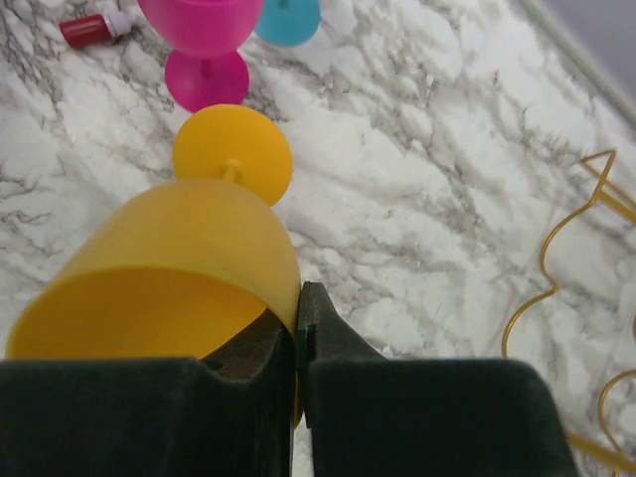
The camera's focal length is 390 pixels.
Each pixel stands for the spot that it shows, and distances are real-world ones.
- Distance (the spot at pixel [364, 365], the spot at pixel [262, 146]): 8.6 in
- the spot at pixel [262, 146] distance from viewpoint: 9.3 in
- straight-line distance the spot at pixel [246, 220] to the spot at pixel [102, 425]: 3.9 in
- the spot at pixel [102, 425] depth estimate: 1.2 in
